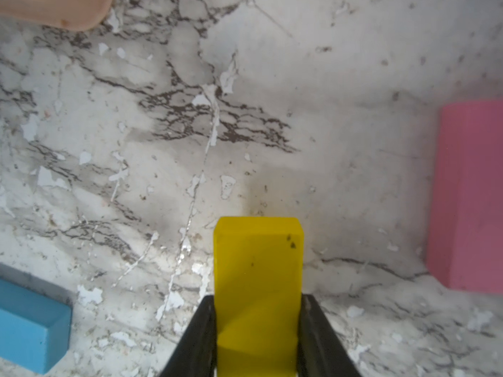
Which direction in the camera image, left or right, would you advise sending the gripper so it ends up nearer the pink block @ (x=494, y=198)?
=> right
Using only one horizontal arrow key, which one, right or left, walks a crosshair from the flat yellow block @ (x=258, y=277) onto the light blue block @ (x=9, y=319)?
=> left
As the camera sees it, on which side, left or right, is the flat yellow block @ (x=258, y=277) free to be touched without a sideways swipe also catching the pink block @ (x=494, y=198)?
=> left
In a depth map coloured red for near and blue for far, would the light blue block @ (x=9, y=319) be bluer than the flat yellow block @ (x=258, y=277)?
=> yes
